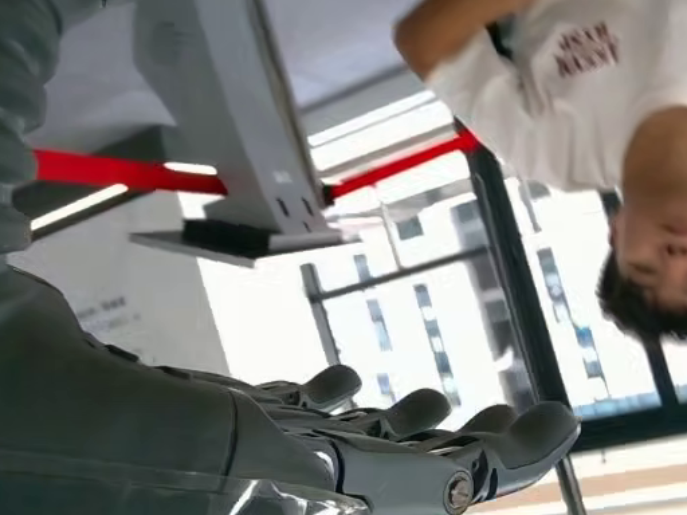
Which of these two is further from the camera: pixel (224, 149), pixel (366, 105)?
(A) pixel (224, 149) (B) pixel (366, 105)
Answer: B
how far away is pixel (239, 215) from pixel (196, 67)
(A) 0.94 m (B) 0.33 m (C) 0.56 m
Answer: B
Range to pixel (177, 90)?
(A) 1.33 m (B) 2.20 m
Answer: A
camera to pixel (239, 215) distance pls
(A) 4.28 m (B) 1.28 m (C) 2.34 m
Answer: B
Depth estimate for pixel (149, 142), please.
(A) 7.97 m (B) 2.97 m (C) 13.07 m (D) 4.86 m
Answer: B
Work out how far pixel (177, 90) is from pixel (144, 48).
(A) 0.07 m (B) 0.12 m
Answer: B
